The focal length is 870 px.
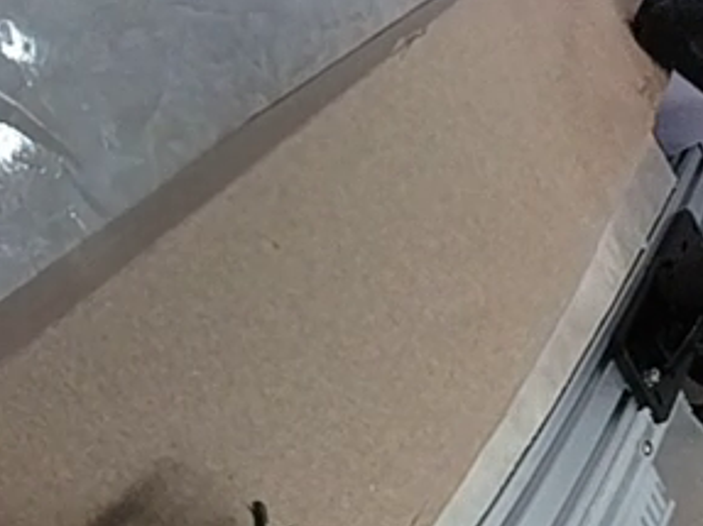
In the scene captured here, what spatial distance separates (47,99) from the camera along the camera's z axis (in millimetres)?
308

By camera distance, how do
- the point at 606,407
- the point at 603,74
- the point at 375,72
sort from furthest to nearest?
1. the point at 606,407
2. the point at 603,74
3. the point at 375,72

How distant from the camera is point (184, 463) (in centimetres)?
10.5

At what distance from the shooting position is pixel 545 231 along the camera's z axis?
169mm

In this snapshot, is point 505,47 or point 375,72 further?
point 505,47

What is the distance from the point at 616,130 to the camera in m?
0.20

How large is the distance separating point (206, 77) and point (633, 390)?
33.5 centimetres

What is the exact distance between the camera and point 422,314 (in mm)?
139

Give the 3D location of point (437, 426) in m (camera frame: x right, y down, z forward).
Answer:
(0.014, 0.026, 0.135)

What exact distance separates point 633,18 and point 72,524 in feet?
0.68

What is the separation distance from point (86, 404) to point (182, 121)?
266 millimetres

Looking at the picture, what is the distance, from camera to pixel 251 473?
0.11 meters

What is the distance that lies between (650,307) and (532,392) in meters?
0.15

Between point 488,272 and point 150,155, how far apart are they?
0.21 m

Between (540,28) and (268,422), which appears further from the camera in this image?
(540,28)

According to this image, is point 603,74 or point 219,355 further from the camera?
point 603,74

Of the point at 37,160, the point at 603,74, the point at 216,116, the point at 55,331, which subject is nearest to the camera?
the point at 55,331

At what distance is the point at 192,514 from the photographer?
0.340 ft

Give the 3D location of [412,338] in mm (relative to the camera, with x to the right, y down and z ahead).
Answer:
(10, 12, 137)

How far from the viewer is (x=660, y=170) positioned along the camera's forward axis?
0.68 m

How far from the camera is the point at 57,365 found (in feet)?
0.32

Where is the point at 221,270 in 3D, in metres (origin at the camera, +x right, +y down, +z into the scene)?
(-0.018, 0.001, 0.117)

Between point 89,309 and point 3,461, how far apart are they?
0.02m
